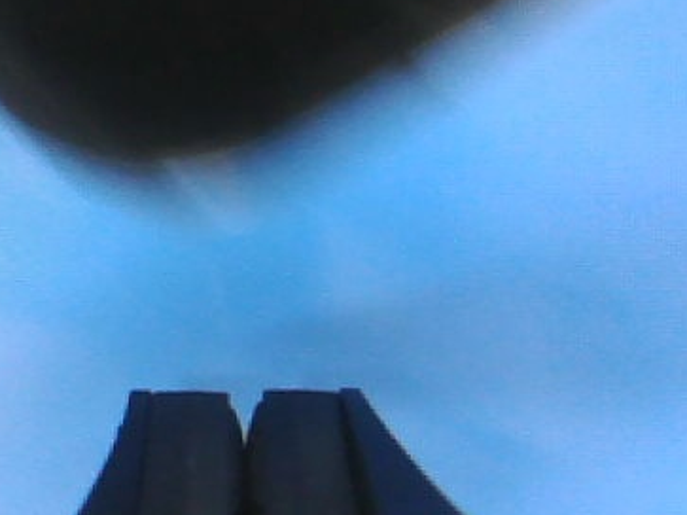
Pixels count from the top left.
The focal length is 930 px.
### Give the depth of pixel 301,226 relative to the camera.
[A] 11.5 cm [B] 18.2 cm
B

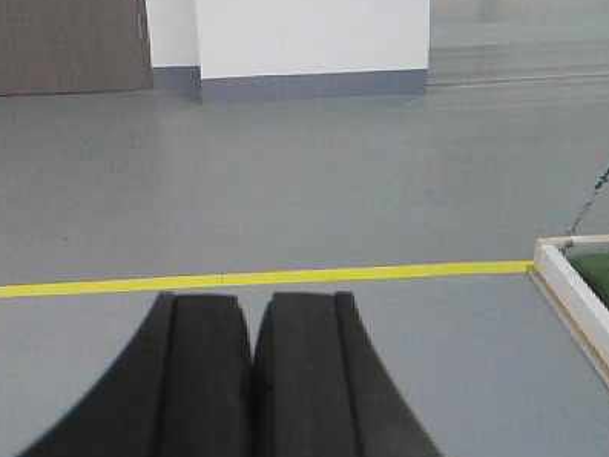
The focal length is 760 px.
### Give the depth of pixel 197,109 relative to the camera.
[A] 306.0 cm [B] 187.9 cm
A

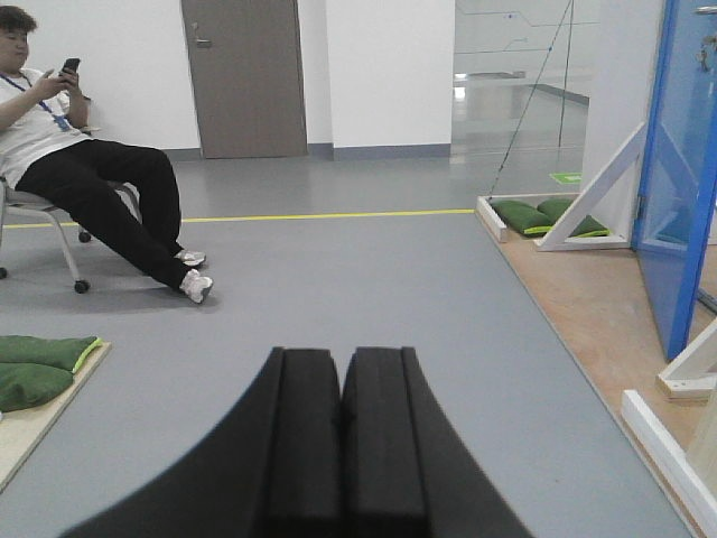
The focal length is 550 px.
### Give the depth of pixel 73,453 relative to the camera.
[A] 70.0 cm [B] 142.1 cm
B

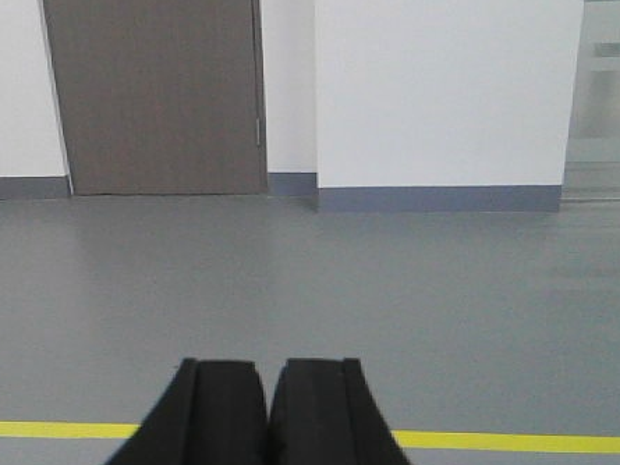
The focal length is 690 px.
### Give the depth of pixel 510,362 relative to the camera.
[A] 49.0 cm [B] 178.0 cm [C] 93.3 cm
B

